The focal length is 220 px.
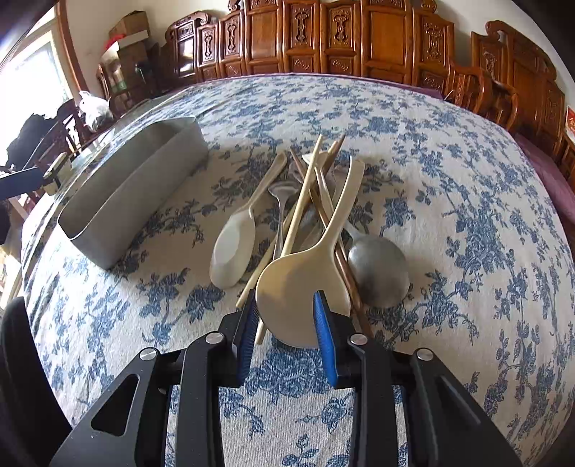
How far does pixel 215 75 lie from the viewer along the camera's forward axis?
45.60 inches

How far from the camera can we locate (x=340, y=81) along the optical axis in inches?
16.95

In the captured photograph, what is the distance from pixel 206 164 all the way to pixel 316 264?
0.642 ft

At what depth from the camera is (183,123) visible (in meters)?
0.246

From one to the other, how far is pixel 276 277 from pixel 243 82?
0.640m

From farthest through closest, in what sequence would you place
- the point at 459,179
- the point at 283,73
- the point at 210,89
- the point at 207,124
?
the point at 283,73 → the point at 210,89 → the point at 207,124 → the point at 459,179

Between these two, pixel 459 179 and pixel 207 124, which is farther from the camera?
pixel 207 124

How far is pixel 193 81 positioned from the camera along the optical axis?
4.084 ft

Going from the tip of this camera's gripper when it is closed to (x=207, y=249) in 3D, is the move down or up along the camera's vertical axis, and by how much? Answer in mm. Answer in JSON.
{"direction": "up", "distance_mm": 31}

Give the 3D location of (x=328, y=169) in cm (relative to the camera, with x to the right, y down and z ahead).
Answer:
(3.9, -6.8, 19.5)

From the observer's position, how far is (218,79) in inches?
46.31

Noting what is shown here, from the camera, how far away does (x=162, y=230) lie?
0.630 ft

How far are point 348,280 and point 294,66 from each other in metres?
1.304

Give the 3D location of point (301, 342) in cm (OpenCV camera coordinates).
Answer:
(0.9, 5.7, 11.6)

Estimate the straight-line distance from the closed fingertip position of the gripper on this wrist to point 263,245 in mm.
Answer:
54

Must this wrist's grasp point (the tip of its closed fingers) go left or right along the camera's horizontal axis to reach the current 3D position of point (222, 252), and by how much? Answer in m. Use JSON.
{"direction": "left", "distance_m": 0.046}

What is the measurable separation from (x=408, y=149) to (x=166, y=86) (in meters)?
2.019

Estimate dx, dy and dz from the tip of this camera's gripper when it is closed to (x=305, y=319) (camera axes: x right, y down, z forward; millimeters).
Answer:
(10, 7, -8)

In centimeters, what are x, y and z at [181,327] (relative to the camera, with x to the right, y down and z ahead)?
(-7.3, 6.0, 13.4)

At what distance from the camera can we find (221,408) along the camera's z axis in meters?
0.101

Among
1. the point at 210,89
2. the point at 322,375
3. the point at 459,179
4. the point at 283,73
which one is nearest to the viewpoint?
the point at 322,375

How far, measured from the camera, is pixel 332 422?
92mm

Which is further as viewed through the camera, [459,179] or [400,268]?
[459,179]

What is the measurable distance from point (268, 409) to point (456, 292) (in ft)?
0.487

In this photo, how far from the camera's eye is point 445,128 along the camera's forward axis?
26.5cm

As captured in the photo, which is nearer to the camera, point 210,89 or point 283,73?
point 210,89

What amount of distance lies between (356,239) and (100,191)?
31.9 centimetres
